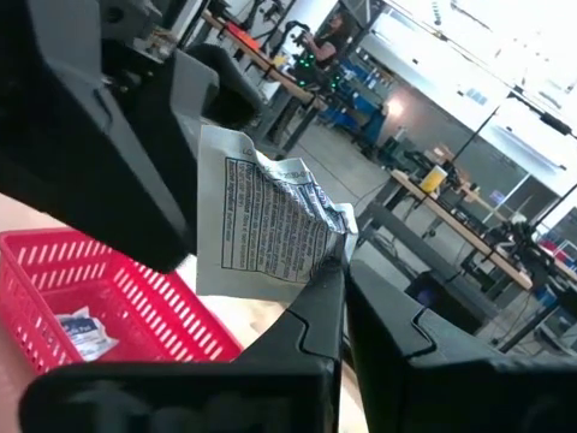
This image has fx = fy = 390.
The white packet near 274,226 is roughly 1.7 inches across.
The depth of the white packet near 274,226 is 4.2 inches.
